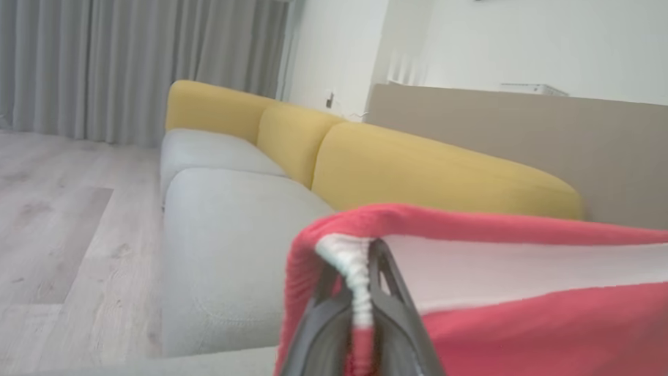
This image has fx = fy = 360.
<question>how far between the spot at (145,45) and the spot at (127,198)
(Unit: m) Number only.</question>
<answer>1.83</answer>
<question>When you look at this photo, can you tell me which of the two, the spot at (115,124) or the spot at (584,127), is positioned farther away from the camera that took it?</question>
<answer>spot at (115,124)</answer>
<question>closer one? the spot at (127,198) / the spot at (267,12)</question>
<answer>spot at (127,198)</answer>
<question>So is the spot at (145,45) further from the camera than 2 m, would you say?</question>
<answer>yes</answer>
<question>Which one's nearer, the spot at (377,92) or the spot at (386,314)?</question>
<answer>spot at (386,314)</answer>
